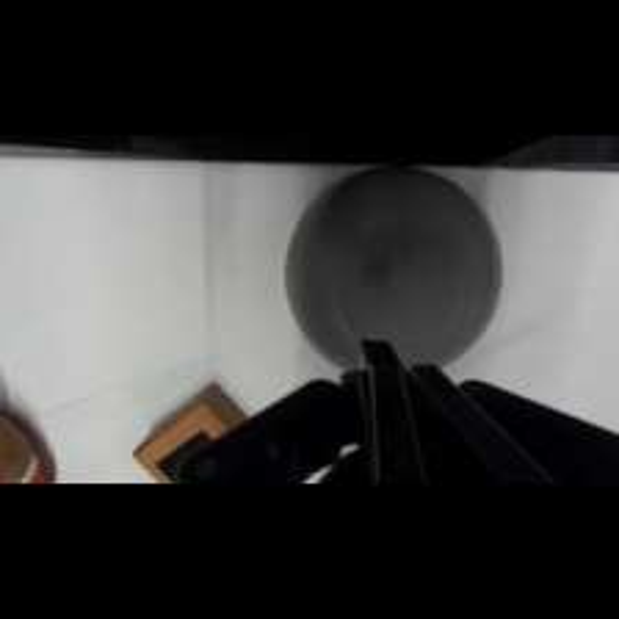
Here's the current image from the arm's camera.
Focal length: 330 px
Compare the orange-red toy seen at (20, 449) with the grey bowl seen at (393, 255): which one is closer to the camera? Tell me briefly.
That's the grey bowl.
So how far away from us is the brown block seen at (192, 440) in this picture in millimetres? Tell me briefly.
Approximately 288 mm.
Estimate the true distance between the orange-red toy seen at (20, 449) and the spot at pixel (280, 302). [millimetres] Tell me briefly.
About 282 mm.
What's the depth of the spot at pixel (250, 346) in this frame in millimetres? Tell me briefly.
Roughly 302 mm.
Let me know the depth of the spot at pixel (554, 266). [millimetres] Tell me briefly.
I'd say 272 mm.
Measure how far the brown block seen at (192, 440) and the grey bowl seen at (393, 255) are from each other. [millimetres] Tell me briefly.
I'd say 226 mm.
